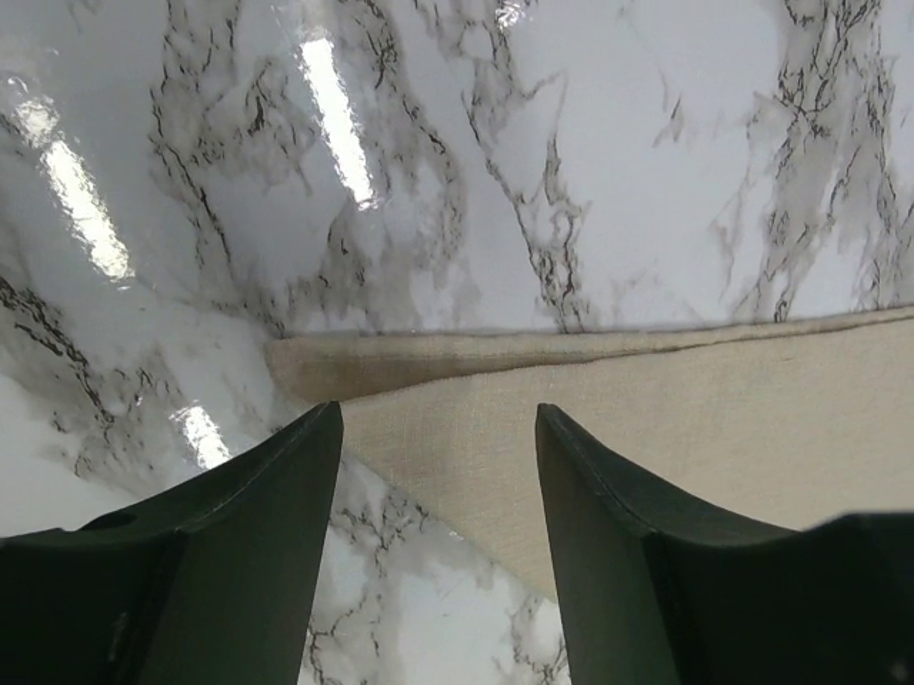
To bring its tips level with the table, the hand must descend 48 mm.
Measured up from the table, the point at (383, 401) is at 0 mm.
